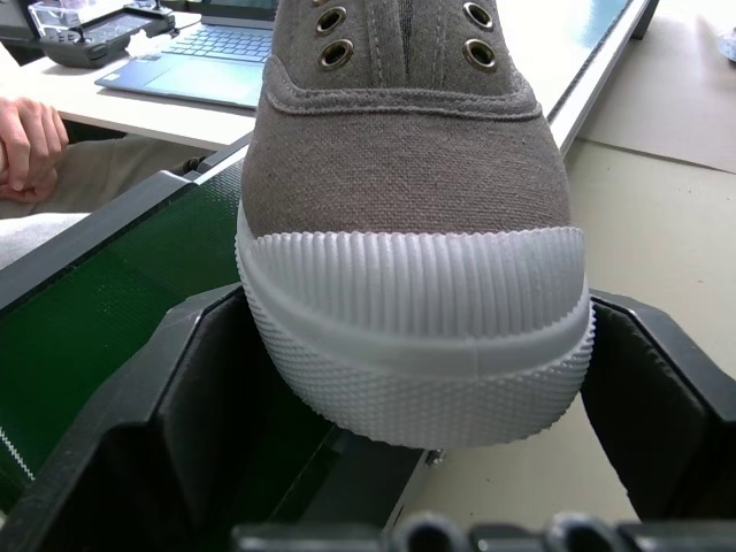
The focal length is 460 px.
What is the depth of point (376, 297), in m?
0.06
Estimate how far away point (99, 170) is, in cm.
58.5
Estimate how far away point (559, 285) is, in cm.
6.8
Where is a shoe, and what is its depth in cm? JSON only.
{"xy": [409, 247], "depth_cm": 6.4}
